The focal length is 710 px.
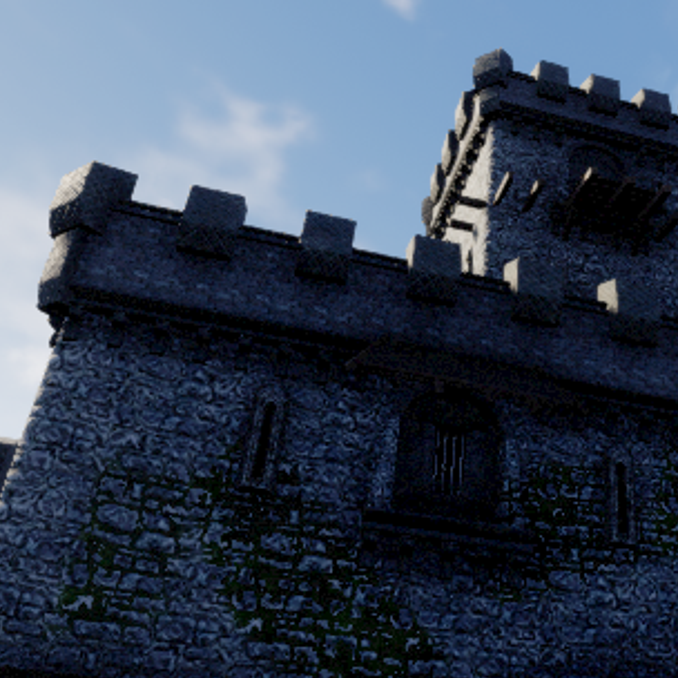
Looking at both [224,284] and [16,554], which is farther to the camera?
[224,284]

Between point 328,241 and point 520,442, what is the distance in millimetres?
7330

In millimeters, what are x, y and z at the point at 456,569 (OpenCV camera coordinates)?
(2816, 5494, 16477)

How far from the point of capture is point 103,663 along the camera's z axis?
14832mm

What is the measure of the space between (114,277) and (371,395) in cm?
694

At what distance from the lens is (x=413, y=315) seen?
1912 centimetres

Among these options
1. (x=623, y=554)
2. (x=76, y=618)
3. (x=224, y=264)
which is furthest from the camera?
(x=224, y=264)

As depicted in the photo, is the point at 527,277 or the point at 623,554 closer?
the point at 623,554

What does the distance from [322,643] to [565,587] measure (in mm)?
6009

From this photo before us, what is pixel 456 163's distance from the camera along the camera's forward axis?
3564 cm

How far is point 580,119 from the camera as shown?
103 feet

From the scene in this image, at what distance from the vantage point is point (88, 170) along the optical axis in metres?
19.2

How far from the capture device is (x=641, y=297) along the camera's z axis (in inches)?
779

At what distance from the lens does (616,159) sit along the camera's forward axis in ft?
103

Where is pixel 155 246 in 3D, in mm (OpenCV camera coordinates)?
(-4558, -2315, 19069)

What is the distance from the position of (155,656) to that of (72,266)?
9.36 meters

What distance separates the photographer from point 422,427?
60.7ft

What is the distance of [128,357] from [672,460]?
1446 centimetres

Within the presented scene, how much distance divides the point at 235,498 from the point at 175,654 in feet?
11.4

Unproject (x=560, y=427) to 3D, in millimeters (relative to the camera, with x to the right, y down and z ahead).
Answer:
(6022, 2373, 18571)

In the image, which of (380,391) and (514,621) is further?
(380,391)

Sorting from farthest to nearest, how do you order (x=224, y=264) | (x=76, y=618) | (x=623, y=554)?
(x=224, y=264) → (x=623, y=554) → (x=76, y=618)

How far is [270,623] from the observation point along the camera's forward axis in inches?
610
